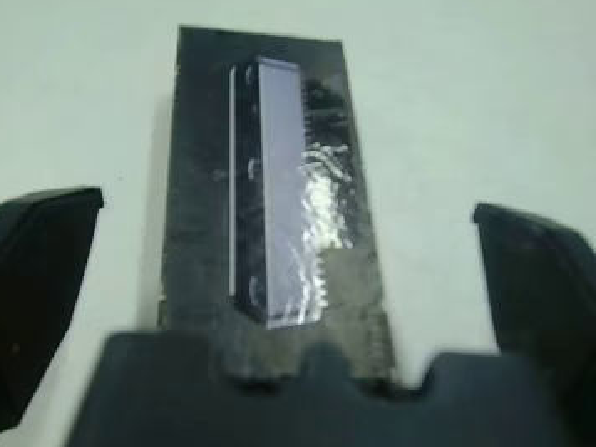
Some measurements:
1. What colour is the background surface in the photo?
Off-white
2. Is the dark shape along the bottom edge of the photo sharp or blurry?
Blurry
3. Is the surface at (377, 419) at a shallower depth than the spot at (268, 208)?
yes
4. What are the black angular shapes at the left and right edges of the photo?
They are the fingers of the gripper.
